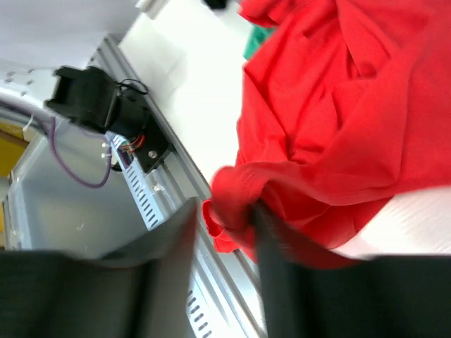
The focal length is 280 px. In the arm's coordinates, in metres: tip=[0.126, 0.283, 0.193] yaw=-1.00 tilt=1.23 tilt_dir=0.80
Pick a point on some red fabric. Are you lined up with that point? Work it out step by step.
Red fabric: pixel (338, 105)
Where the gripper would land if lowered straight down: (223, 205)
Gap right in the image: about 0.042 m
Gap up in the image: about 0.118 m
Image right, in the arm's axes = (cos(yaw), sin(yaw)) = (cos(-1.00), sin(-1.00)) = (0.540, -0.841)
Image up, in the arm's axes = (-sin(yaw), cos(yaw)) = (0.841, 0.540)
Move = gap right * image right + gap up * image up = 0.042 * (0.540, -0.841) + 0.118 * (0.841, 0.540) = (0.122, 0.028) m
Goal = tip + move = (0.126, 0.283) + (0.122, 0.028) = (0.248, 0.311) m
Distance to move = sqrt(0.122^2 + 0.028^2) = 0.125 m
Lined up (within 0.02 m)? 0.125 >= 0.02, so no
